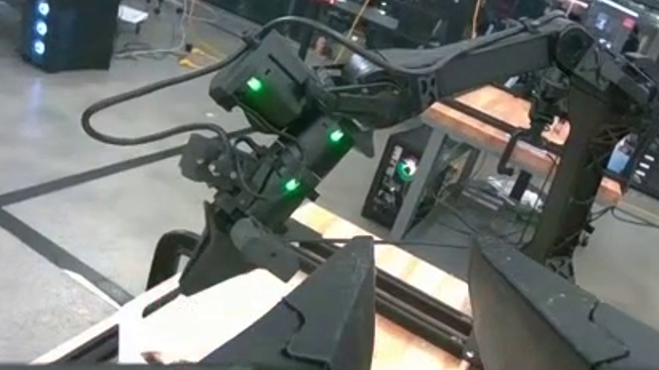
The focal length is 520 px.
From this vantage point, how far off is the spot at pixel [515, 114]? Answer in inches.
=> around 81.3 inches
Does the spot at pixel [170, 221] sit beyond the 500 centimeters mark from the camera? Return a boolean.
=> false
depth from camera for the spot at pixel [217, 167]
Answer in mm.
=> around 440 millimeters
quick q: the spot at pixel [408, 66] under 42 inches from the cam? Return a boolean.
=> true
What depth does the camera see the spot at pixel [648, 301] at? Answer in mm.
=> around 2810 millimeters
